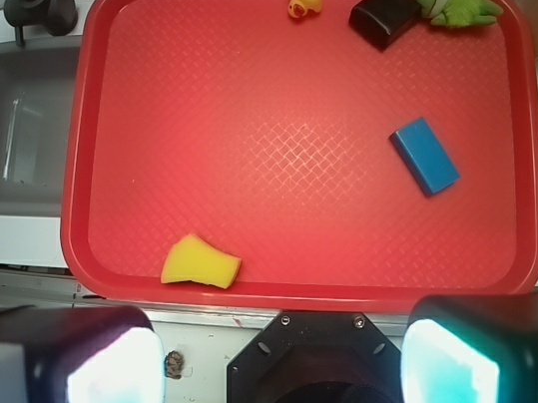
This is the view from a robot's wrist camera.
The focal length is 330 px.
Operator: What does the blue block at [426, 157] measure across? In mm, please.
Robot: 33
Operator: How big is the blue block at [426, 157] along its longest side? In mm, please.
Robot: 63
Operator: Not the pixel distance, the real one: how far is the blue block at [426, 157] from the yellow sponge wedge at [200, 261]? In mm, please.
Robot: 207
Operator: Give the 3D distance separating the red tray at [269, 278] and the green plush frog at [454, 1]. In mm, please.
Robot: 291
